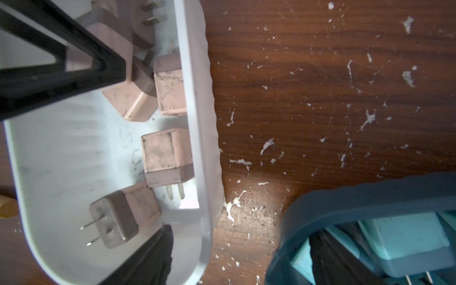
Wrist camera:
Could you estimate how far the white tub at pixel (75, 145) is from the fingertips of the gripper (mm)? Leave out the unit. 178
